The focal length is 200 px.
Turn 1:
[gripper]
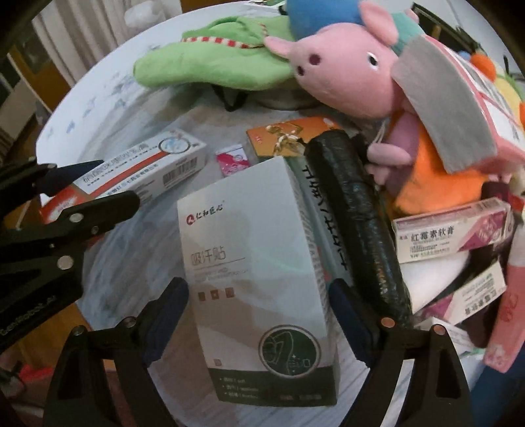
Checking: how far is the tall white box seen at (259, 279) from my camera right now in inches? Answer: 3.9 inches
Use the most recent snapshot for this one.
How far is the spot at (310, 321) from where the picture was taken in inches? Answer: 3.4 inches
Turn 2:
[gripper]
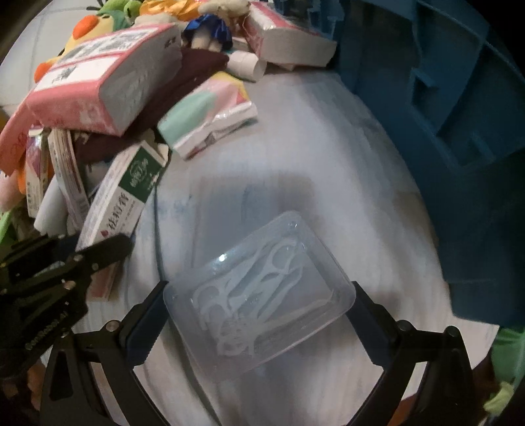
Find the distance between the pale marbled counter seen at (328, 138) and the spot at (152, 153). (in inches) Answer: 5.6 inches
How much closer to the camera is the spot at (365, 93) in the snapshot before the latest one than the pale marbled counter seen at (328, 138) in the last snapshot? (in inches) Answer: 1.7 inches
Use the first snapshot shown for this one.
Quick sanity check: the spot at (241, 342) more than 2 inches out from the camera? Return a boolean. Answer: True
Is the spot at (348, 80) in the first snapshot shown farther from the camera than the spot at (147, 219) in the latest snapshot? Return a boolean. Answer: False
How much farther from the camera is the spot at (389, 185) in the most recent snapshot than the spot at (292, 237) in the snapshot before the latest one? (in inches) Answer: 1.3 inches
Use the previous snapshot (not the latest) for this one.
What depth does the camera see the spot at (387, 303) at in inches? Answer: 3.5 inches
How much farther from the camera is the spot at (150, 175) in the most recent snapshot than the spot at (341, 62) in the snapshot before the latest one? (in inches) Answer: 1.9 inches
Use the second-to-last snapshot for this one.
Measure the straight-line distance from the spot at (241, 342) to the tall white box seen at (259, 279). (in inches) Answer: 1.4 inches
